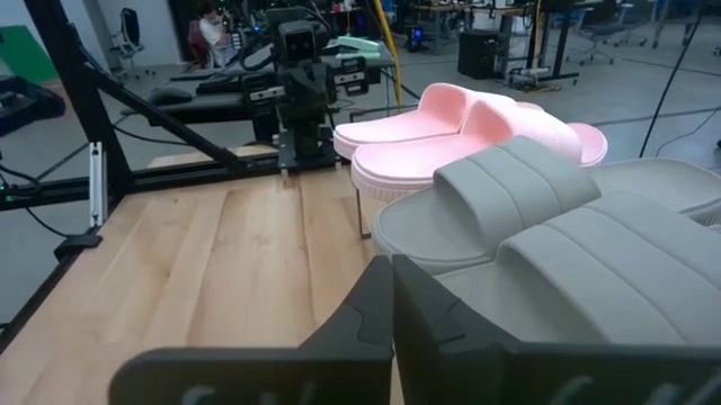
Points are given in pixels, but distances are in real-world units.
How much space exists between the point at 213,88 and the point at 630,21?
6.084m

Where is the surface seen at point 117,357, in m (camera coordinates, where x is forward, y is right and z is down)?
(0.373, -0.249, 0.159)

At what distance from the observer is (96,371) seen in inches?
14.11

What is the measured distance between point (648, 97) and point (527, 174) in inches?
173.34

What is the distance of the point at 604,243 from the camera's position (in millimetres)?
164

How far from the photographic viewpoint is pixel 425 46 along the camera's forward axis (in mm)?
5754

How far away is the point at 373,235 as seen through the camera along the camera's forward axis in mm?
237

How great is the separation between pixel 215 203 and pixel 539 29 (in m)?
4.918

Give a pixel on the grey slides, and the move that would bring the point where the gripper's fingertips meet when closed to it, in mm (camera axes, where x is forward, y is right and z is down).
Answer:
(563,226), offset (70, 91, -7)

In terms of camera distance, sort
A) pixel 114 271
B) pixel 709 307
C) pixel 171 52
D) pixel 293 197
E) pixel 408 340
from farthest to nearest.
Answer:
pixel 171 52, pixel 293 197, pixel 114 271, pixel 709 307, pixel 408 340

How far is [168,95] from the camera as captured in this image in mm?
1024

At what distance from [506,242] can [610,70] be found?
5.583 metres

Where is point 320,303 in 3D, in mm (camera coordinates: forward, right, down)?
(422, -45, 115)

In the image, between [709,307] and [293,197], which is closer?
[709,307]

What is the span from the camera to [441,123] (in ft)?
1.344

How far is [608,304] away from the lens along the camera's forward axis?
0.467ft

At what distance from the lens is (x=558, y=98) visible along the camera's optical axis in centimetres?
368.5

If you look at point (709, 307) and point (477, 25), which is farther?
point (477, 25)
